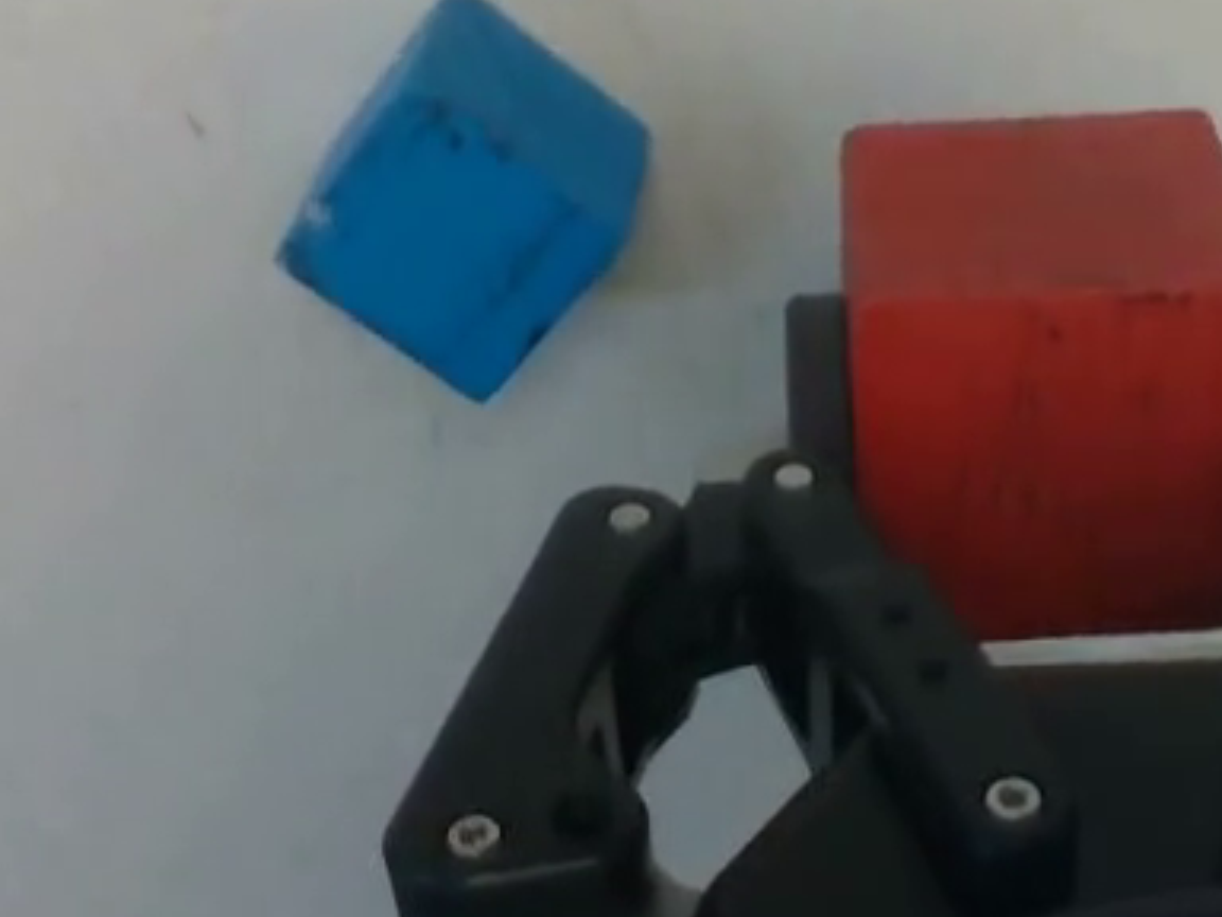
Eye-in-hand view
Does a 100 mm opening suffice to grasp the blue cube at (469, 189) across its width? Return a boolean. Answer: True
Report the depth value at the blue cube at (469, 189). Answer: Maybe 360 mm.
